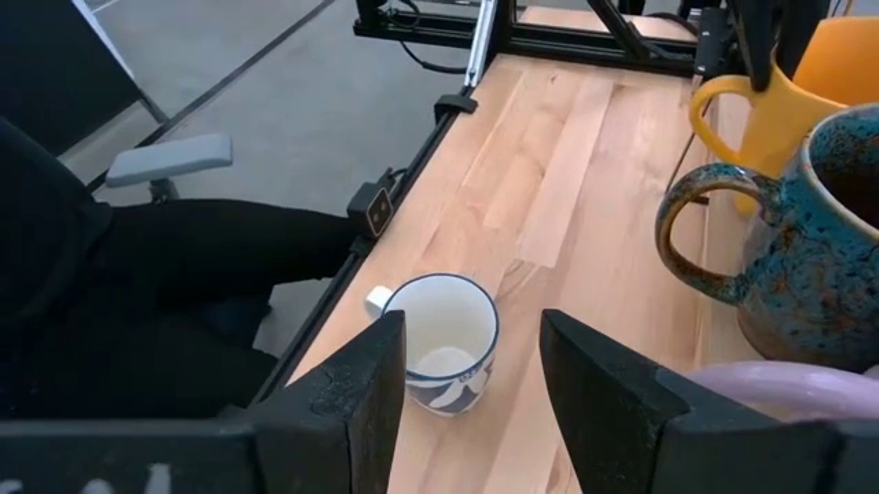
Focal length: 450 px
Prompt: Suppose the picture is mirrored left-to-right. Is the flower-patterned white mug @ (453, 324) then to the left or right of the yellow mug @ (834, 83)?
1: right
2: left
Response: 1

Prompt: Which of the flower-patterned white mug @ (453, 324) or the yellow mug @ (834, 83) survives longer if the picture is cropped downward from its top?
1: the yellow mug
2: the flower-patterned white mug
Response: 2

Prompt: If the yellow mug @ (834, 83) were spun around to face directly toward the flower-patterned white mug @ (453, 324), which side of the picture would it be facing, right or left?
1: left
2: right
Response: 1

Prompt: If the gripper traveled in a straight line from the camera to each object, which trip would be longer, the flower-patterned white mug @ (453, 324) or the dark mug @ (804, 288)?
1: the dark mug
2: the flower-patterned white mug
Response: 2

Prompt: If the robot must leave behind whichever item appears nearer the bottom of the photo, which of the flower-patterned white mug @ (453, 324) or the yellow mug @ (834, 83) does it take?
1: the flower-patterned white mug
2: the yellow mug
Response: 2

